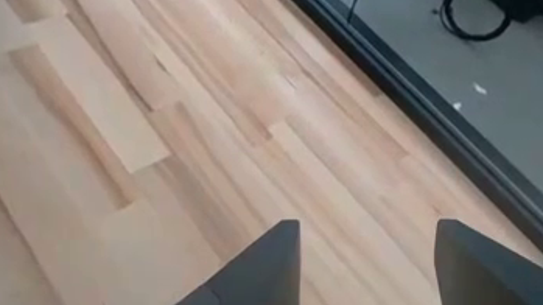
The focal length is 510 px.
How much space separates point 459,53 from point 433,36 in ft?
0.444

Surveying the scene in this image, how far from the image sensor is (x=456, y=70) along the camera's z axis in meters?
2.009

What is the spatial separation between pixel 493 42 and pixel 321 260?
6.761ft

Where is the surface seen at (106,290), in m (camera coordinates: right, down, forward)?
(-0.122, 0.103, 0.395)

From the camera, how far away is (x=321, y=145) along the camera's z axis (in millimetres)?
519

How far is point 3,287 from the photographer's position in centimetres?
38.3

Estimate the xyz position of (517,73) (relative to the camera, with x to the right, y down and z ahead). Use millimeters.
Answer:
(1069, -342, 2080)

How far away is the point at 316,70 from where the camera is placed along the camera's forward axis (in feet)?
1.909

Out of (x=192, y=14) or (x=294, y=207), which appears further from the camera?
(x=192, y=14)

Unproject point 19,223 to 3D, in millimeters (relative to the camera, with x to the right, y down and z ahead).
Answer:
(-193, 55, 413)

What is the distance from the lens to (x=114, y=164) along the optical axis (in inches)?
18.08

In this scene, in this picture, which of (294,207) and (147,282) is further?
(294,207)

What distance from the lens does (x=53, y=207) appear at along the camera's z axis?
425mm

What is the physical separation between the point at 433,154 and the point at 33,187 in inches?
15.29

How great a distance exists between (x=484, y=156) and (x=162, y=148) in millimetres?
342

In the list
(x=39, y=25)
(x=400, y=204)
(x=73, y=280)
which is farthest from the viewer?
(x=39, y=25)

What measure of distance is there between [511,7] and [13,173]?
7.850 feet

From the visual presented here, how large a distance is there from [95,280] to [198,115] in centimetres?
18.4

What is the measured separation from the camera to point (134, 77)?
52.0 cm

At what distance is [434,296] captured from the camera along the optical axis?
1.459ft

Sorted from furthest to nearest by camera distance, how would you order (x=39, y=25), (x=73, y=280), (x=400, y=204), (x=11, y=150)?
(x=39, y=25)
(x=400, y=204)
(x=11, y=150)
(x=73, y=280)

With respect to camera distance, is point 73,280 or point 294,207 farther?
point 294,207

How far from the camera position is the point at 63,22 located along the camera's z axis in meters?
0.543
